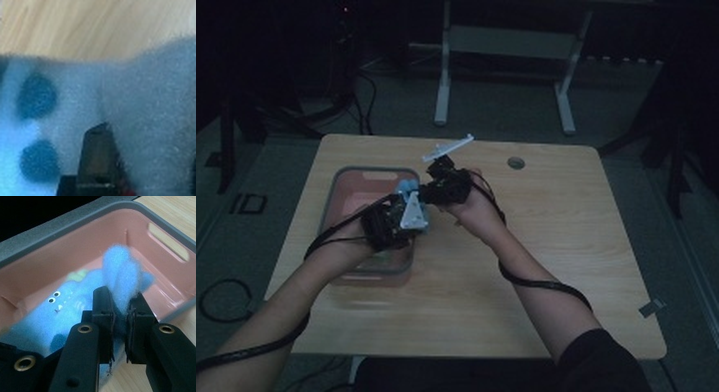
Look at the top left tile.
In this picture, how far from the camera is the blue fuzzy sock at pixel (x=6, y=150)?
I'd estimate 125 millimeters.
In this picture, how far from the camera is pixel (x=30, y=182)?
I'd estimate 106 millimeters.
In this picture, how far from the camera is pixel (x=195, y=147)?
I'd estimate 86 millimeters.
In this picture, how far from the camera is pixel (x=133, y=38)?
I'd estimate 299 millimeters.
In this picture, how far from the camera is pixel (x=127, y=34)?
I'd estimate 302 millimeters.
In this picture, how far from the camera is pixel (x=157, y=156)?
I'd estimate 83 millimeters.
